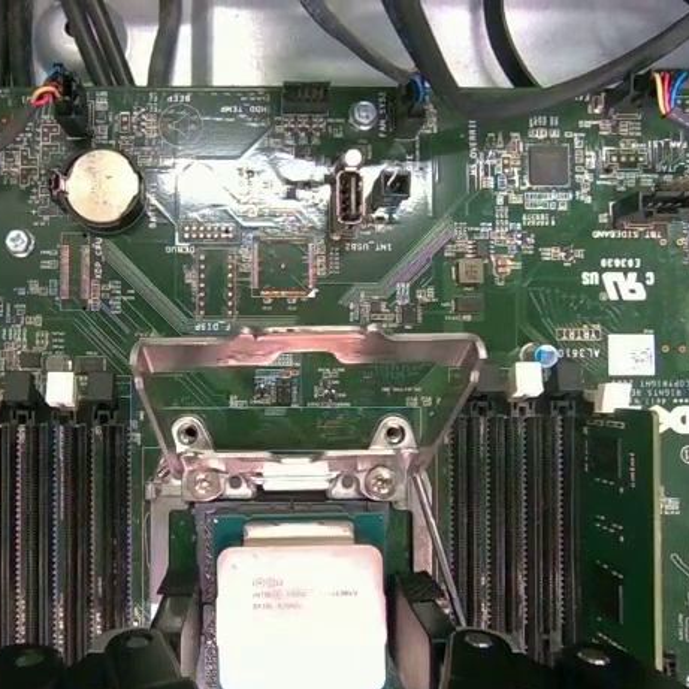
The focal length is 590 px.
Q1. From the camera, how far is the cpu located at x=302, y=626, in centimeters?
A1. 15.1 cm

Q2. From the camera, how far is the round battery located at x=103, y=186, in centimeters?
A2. 15.9 cm

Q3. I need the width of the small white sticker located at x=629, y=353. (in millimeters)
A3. 14 mm

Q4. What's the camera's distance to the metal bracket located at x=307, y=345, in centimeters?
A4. 16.3 cm

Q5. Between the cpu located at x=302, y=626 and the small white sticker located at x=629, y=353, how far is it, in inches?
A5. 4.6 in

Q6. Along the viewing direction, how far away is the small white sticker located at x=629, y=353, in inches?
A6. 6.5 in

